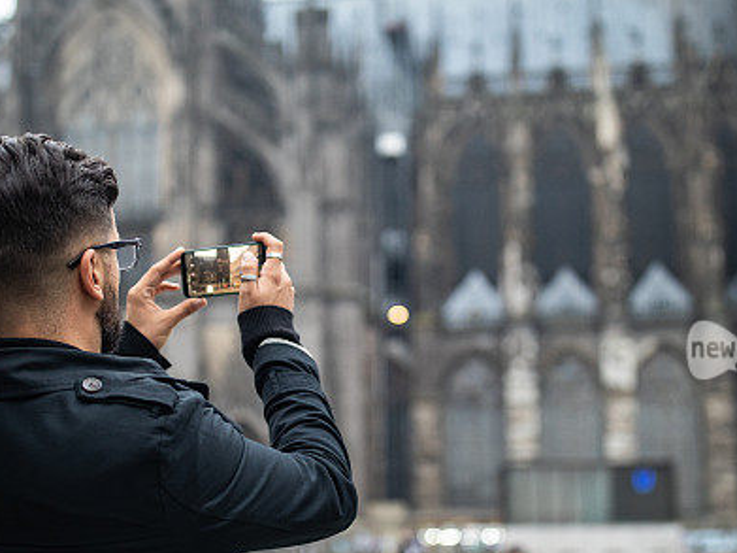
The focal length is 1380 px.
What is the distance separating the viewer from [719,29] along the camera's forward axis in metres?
45.1

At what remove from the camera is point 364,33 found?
46817 millimetres

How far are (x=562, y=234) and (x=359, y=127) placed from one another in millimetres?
7572

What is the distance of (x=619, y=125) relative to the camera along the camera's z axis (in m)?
40.0

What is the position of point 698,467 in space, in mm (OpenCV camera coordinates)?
(9013, 5205, 37553)

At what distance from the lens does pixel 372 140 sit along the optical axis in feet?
135

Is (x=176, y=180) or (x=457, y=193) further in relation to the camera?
(x=457, y=193)

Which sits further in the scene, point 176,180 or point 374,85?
point 374,85

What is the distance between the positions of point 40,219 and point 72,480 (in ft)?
1.16

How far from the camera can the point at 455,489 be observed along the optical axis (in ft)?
127

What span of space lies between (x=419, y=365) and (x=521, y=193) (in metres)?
5.77

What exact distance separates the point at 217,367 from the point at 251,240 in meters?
31.0

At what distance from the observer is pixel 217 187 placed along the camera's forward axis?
3497 cm

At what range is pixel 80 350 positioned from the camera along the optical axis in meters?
1.73

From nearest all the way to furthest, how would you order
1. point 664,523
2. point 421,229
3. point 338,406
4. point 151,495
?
point 151,495
point 664,523
point 338,406
point 421,229

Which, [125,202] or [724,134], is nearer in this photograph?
[125,202]

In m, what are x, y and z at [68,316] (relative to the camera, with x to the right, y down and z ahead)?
(-0.39, 0.05, 1.78)

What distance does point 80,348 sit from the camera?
1785 mm

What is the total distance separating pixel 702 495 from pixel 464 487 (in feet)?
21.3

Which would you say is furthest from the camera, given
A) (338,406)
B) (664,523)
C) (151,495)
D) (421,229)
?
(421,229)

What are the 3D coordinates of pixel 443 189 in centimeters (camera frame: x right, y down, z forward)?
(223, -256, 4107)

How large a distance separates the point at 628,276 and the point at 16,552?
125 feet

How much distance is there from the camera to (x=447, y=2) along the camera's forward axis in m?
47.9
